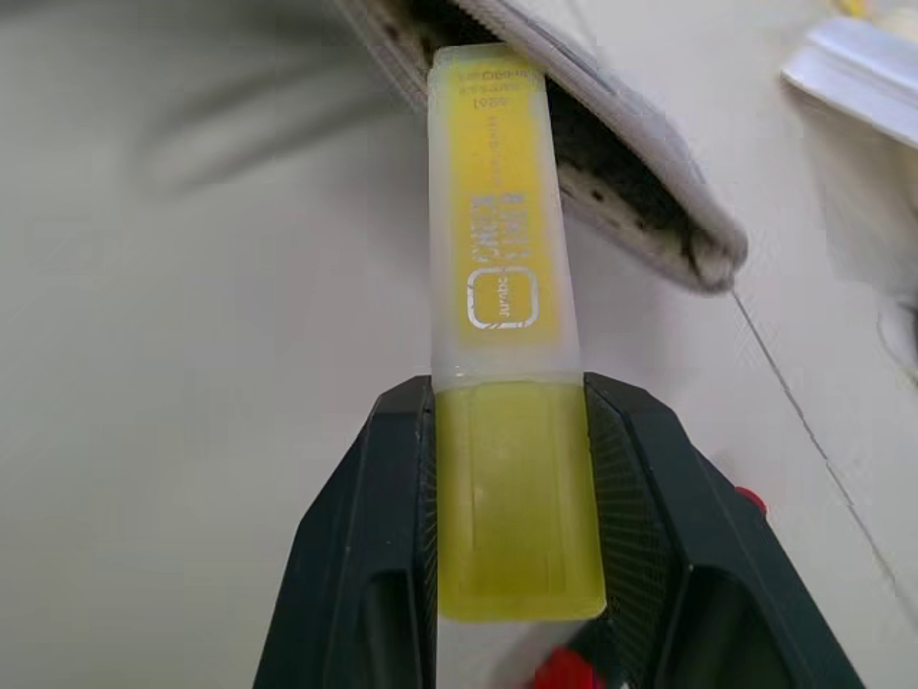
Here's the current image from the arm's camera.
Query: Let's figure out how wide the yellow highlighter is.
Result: 0.023 m.
